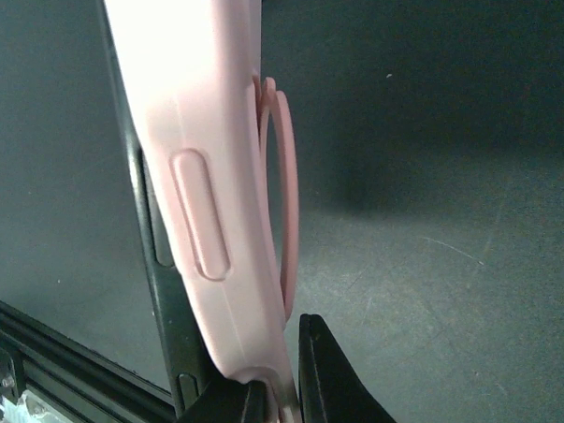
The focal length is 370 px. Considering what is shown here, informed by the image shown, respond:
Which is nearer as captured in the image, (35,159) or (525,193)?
(525,193)

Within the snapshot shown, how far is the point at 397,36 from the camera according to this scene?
0.156 m

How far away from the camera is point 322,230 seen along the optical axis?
192 mm

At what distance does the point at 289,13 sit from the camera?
17.7 centimetres

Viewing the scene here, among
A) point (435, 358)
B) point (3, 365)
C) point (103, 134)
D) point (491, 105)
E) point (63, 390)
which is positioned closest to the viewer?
point (491, 105)

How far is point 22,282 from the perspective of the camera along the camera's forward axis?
370 mm

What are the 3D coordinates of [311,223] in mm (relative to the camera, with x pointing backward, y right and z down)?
(-194, 16, 6)

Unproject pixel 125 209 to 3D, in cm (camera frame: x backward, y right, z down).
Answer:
(-26.6, -11.5, -0.2)

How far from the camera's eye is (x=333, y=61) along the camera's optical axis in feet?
0.562

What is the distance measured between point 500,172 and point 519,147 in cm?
1.1

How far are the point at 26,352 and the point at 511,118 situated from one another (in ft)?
1.600

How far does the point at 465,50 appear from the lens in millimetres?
146

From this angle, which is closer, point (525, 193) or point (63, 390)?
point (525, 193)

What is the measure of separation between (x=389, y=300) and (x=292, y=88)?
0.117 m

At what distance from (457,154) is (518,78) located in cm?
3.5

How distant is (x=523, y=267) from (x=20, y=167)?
38.8cm

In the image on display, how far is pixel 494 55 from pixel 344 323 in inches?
5.54

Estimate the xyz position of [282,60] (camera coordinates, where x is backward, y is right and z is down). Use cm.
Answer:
(-18.4, 0.0, -7.6)

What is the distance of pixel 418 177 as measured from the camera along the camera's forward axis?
0.164 m

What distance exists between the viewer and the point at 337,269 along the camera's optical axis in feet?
0.632

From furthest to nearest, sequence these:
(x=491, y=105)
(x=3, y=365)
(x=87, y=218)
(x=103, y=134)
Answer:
(x=3, y=365) → (x=87, y=218) → (x=103, y=134) → (x=491, y=105)

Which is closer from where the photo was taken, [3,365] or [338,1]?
[338,1]

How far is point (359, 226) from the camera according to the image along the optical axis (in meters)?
0.182
